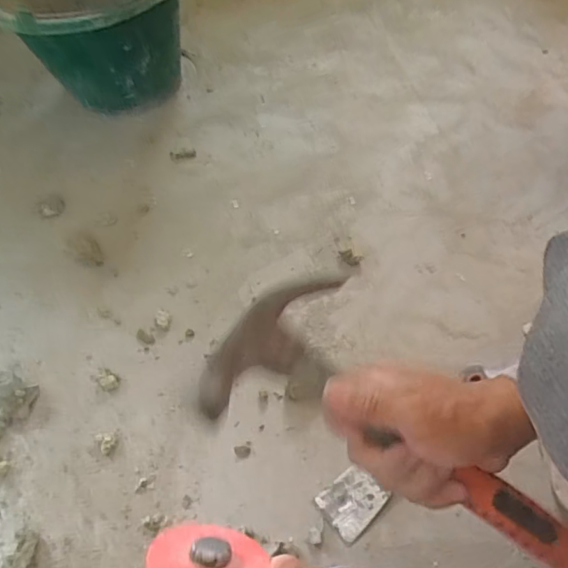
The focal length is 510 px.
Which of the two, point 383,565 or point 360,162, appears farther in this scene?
point 360,162

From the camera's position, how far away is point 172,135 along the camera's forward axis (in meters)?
0.693

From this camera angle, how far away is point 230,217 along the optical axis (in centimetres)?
62.6

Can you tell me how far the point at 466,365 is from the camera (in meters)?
0.509

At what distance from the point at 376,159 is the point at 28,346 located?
473mm

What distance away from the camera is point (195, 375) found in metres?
0.529

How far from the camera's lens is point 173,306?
566 mm

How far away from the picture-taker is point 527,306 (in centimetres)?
54.3

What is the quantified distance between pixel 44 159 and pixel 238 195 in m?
0.264

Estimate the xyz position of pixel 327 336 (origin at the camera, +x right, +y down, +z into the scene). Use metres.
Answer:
(0.046, 0.055, 0.535)

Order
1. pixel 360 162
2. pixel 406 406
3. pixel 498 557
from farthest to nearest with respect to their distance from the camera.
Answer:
1. pixel 360 162
2. pixel 498 557
3. pixel 406 406

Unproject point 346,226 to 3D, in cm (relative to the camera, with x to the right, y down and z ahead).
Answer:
(7.6, -7.0, 61.3)

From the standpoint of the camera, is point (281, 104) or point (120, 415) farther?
point (281, 104)

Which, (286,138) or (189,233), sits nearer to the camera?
(189,233)

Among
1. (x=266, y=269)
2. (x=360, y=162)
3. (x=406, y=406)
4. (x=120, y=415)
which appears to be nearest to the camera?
(x=406, y=406)

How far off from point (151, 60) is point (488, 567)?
668 mm

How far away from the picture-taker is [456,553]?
41.8 cm

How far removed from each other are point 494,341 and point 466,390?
9.44 inches

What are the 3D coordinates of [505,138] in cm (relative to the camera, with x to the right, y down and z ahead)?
(29.9, -19.6, 67.5)

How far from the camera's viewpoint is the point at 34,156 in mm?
682

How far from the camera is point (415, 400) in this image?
298 millimetres

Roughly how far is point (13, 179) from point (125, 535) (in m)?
0.465

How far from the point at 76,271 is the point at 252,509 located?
1.084 feet
